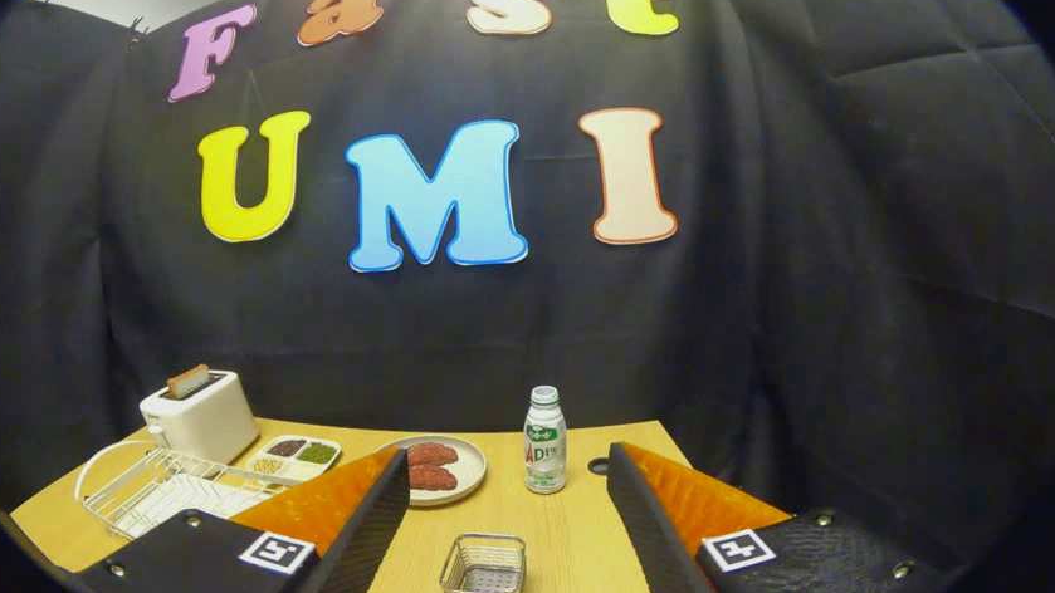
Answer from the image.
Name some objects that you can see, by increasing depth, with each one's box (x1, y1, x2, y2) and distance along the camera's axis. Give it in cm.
1. white plastic bottle: [524, 386, 567, 494], 52.4 cm
2. white toaster: [140, 371, 258, 464], 54.9 cm
3. divided food tray: [243, 435, 342, 484], 59.9 cm
4. white round plate: [381, 435, 487, 508], 61.7 cm
5. yellow letter U: [197, 111, 309, 242], 73.6 cm
6. blue letter M: [346, 119, 527, 273], 73.7 cm

